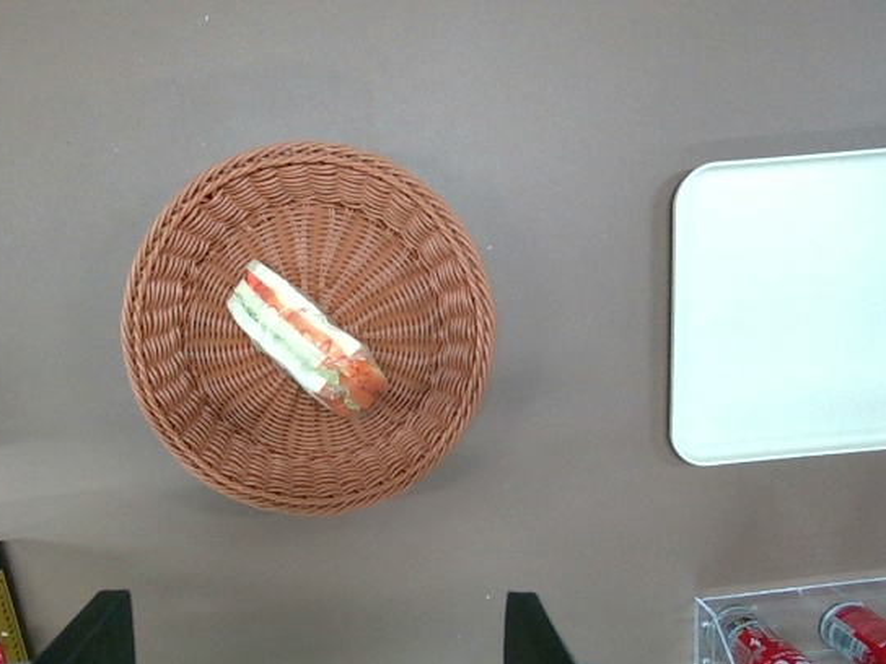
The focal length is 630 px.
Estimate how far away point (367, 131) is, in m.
0.52
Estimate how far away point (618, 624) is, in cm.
61.7
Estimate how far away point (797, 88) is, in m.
0.52
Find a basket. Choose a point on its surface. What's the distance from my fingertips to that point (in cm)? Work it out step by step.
Where the fingertips would meet: pixel (324, 601), depth ≈ 16.3 cm
Basket: pixel (354, 231), depth ≈ 52.5 cm
Forward = object depth − fingertip depth = 52.5 − 16.3 = 36.2 cm
Right of the fingertips ≈ -0.2 cm
Down from the fingertips ≈ -19.1 cm
Distance = √(forward² + right² + down²) = √(36.2² + (-0.2)² + (-19.1)²) = 40.9 cm
